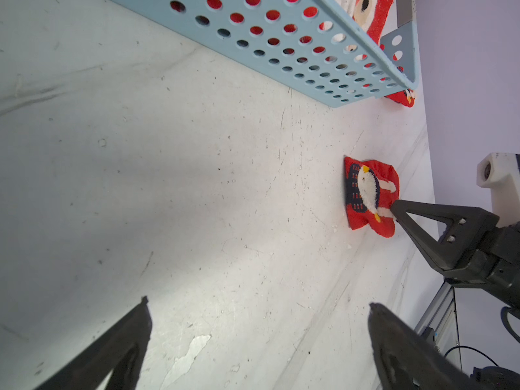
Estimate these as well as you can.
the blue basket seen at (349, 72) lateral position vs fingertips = 7 cm right
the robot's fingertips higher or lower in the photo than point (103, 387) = higher
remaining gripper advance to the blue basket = 14 cm
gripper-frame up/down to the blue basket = 9 cm up
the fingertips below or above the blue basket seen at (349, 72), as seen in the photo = below
